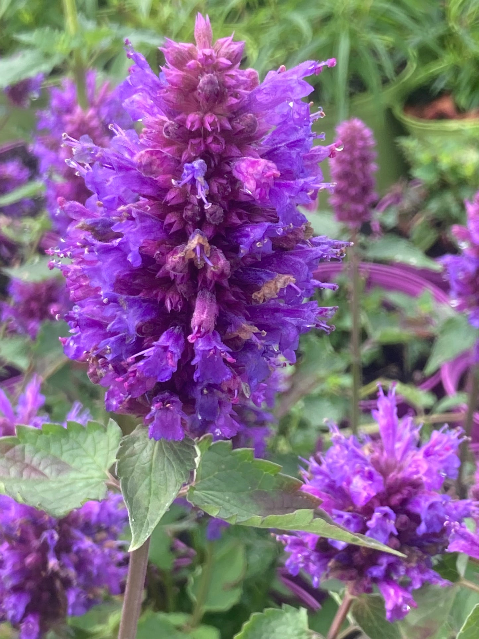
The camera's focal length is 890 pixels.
The estimated length of the fuzzy flower tip at column 197, row 242 is 79 millimeters.
The fuzzy flower tip at column 197, row 242 measures 53 millimeters across.
The green stem at column 355, row 333 lies at roughly 316 millimeters from the camera.
